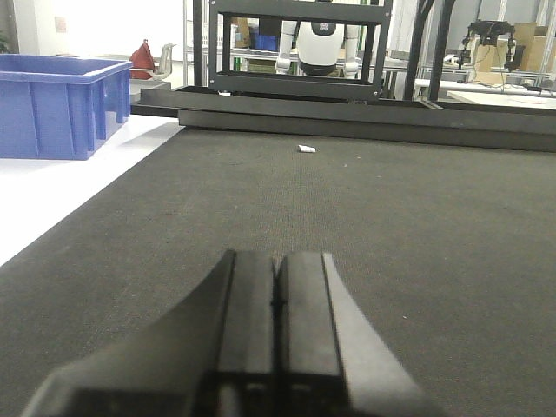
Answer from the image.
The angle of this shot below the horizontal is 22°.
